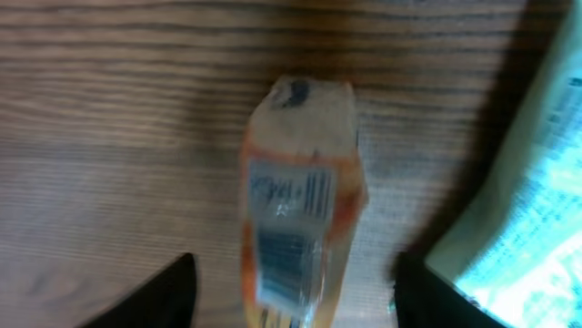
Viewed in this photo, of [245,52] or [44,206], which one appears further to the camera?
[44,206]

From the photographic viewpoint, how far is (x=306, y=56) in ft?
0.315

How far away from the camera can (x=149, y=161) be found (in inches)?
4.98

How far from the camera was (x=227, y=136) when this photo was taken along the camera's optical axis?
0.115 metres

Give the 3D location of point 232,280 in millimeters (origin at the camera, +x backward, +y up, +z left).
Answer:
(-157, -61, 32)

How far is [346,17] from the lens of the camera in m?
0.089

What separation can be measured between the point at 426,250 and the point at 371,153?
54mm

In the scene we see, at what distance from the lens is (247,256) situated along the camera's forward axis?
72 mm

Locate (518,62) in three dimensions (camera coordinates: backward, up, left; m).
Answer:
(-0.088, 0.031, -0.068)

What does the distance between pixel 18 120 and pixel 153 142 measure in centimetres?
6.2

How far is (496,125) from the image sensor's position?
98 millimetres

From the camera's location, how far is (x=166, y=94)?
0.361ft

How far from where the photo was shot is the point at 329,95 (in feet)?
0.259

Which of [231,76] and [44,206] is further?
[44,206]

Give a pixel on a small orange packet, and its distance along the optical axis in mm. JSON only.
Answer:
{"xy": [298, 228], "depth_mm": 62}

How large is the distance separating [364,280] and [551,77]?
0.109 meters

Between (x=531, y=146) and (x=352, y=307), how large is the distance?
0.114 m

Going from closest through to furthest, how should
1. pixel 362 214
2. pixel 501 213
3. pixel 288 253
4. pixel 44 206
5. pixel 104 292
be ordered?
pixel 288 253
pixel 501 213
pixel 362 214
pixel 44 206
pixel 104 292
